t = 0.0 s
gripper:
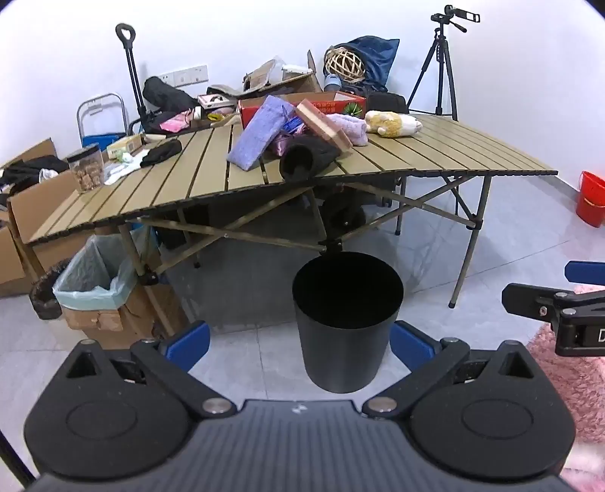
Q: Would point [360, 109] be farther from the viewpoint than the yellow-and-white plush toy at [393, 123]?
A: Yes.
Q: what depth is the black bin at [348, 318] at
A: 73.6 centimetres.
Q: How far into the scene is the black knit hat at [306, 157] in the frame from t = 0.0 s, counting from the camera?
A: 37.9 centimetres.
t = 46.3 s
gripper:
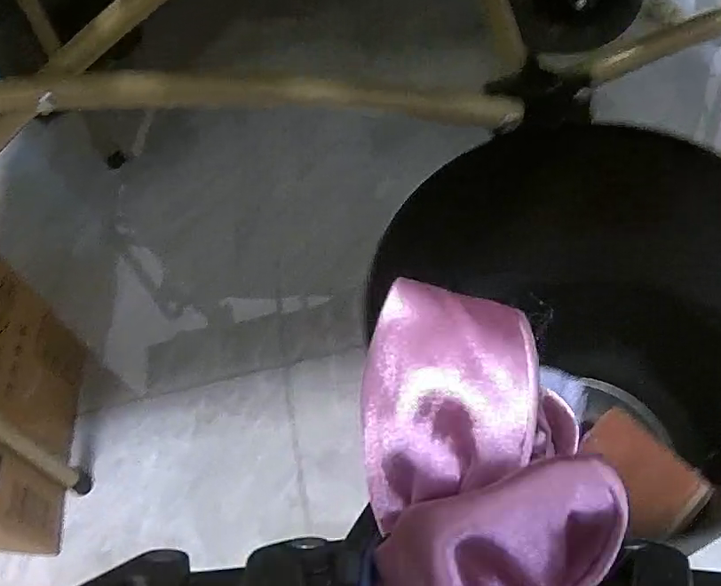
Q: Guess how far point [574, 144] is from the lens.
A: 33.0 centimetres.
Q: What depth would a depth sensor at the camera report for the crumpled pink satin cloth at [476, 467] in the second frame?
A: 11.4 centimetres.
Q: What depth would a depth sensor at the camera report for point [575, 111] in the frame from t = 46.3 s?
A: 28.7 centimetres.
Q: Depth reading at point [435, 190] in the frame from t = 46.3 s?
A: 32.3 centimetres.
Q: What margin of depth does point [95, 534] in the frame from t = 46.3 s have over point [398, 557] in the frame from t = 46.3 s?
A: 44.3 centimetres.
